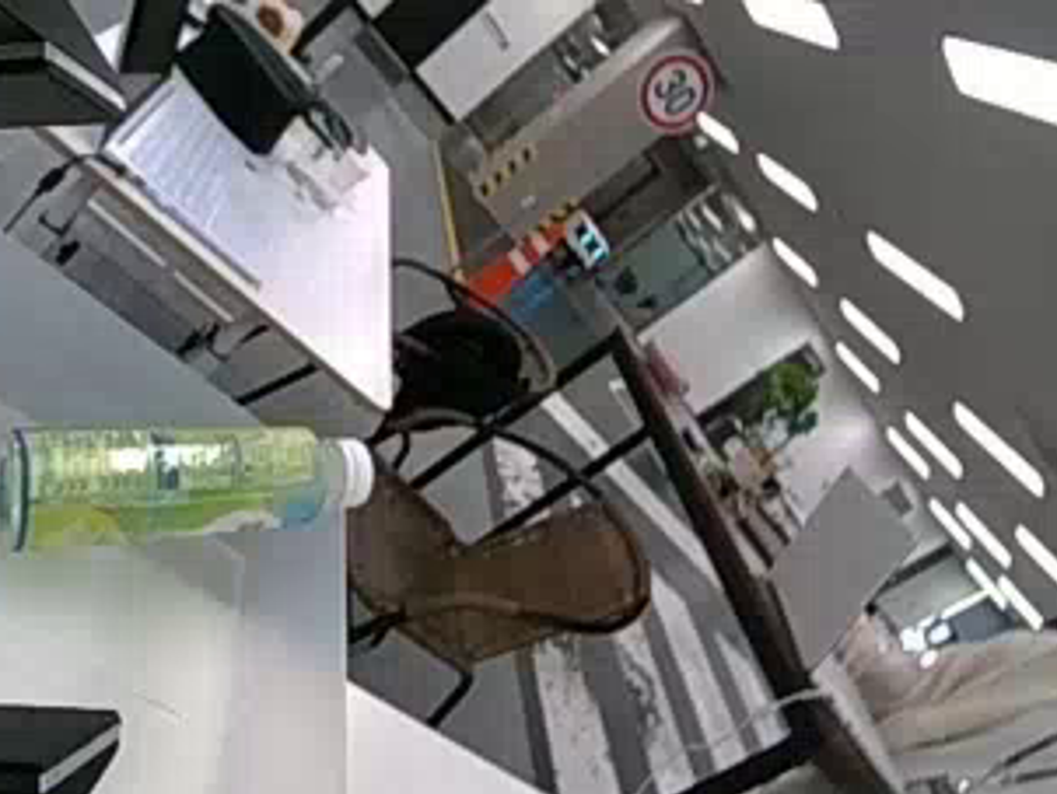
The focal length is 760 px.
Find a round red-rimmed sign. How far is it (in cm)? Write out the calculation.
Pixel: (680, 92)
Endpoints: (677, 57), (677, 134)
Apparent size = 134 - 57 = 77 px
Actual size: about 42.3 cm
Distance from the camera = focal length * actual size / apparent size = 760 * 42.3 / 77 = 417.5 cm
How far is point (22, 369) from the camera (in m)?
0.399
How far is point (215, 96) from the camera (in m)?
1.211
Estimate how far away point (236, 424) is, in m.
0.441
